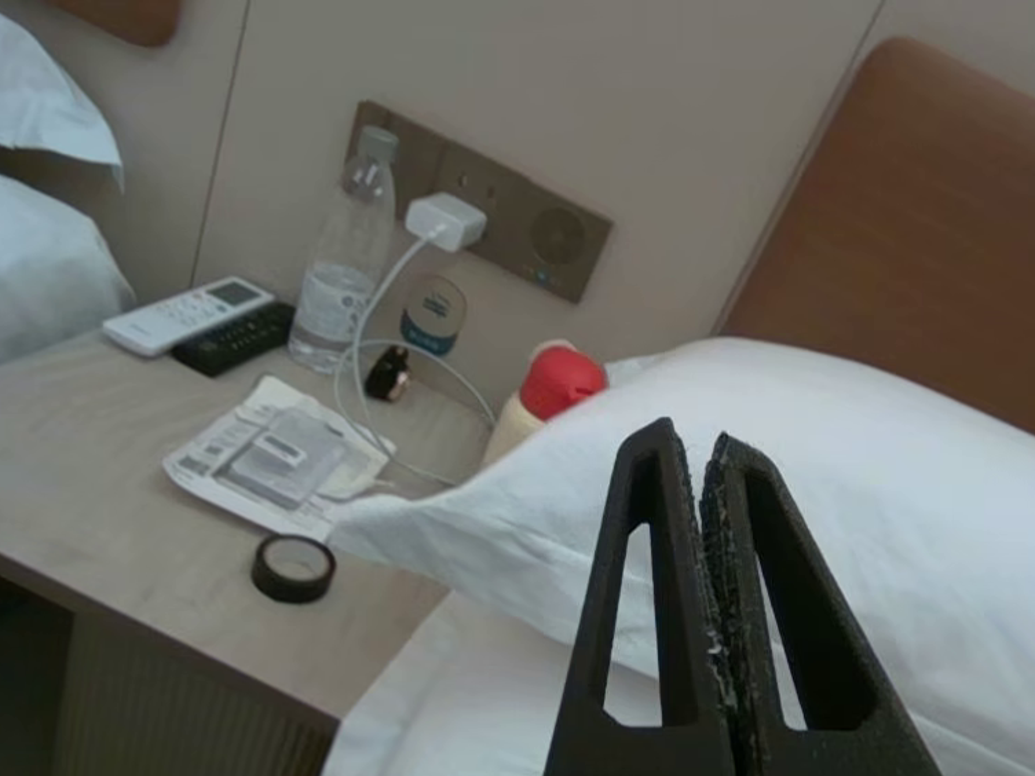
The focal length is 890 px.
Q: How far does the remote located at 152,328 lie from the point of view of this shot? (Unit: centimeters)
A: About 85.0 cm.
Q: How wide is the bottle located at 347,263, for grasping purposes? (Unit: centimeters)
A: About 7.1 cm.
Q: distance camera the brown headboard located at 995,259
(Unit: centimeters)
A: It's 79.6 cm away.
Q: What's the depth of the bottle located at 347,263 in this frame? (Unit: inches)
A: It's 35.6 in away.
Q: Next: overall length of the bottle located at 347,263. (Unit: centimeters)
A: About 24.9 cm.
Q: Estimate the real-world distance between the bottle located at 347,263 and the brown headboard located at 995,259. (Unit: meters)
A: It's about 0.629 m.
